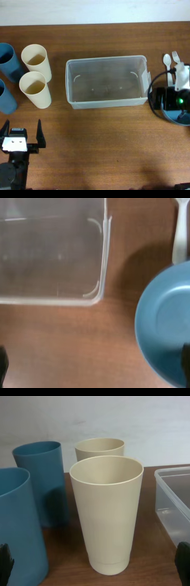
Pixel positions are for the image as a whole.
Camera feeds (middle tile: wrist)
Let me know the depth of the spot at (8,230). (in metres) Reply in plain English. Depth: 0.347 m.
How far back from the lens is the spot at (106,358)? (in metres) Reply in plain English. 0.289 m.
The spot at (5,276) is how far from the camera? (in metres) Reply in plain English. It's roughly 0.337 m from the lens.
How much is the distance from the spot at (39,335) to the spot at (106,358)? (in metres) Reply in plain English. roughly 0.127 m
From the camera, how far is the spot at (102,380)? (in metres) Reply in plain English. About 0.287 m.
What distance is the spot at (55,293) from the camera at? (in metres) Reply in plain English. Estimated at 0.315 m.
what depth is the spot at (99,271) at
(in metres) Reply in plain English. About 0.305 m.
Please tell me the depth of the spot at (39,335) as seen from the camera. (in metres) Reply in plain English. 0.313 m.
